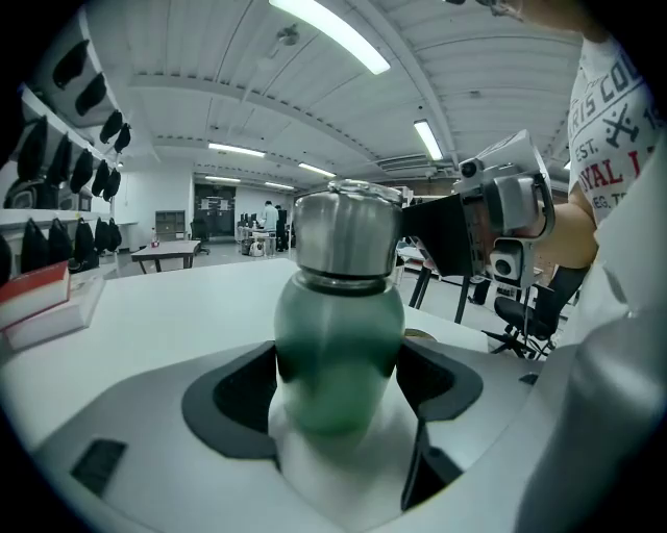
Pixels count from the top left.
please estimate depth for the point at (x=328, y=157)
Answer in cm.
382.5
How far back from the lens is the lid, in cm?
6.7
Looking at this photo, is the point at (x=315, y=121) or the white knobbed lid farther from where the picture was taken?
not in the image
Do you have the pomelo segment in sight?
no
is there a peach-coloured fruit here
no
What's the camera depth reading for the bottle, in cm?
7.3
